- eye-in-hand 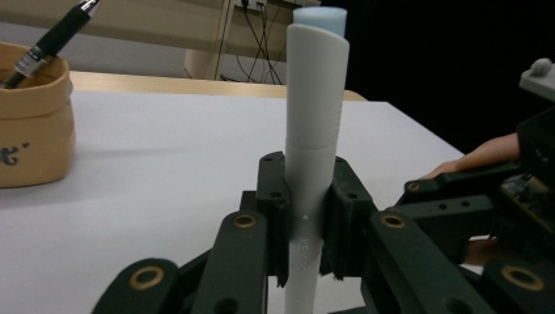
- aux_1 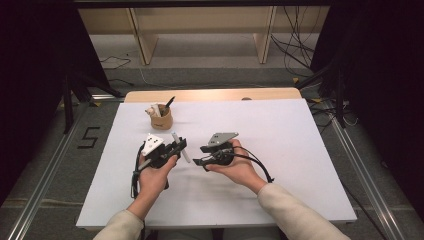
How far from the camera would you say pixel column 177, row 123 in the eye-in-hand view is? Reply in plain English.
From the lens, pixel column 177, row 123 in the eye-in-hand view is about 31.9 centimetres away.
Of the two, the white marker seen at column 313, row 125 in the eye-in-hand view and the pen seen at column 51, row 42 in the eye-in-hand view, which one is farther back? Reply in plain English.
From the camera's viewpoint, the farther of the white marker seen at column 313, row 125 in the eye-in-hand view and the pen seen at column 51, row 42 in the eye-in-hand view is the pen.
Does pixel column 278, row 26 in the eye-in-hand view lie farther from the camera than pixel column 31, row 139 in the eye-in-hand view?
Yes
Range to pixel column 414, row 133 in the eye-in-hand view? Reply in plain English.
Pixel column 414, row 133 in the eye-in-hand view sits 52.0 centimetres from the camera.
